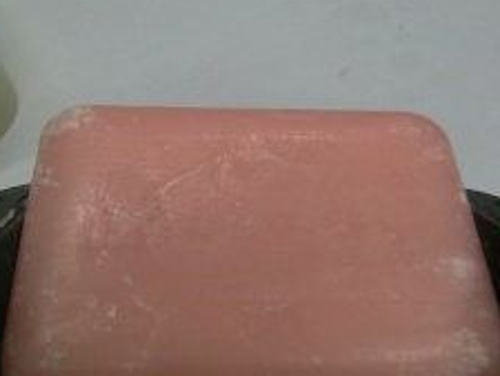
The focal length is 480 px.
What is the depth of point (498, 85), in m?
0.175
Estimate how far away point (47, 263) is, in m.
0.065
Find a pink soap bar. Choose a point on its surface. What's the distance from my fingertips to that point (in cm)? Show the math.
Where the fingertips would meet: at (232, 214), depth: about 11.4 cm
Pink soap bar: at (252, 279), depth: about 6.4 cm
Forward = object depth - fingertip depth = 6.4 - 11.4 = -5.0 cm
Right of the fingertips: about -0.2 cm
Down from the fingertips: about 0.5 cm
Straight-line distance = sqrt(forward^2 + right^2 + down^2) = sqrt((-5.0)^2 + (-0.2)^2 + 0.5^2) = 5.0 cm
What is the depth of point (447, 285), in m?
0.065
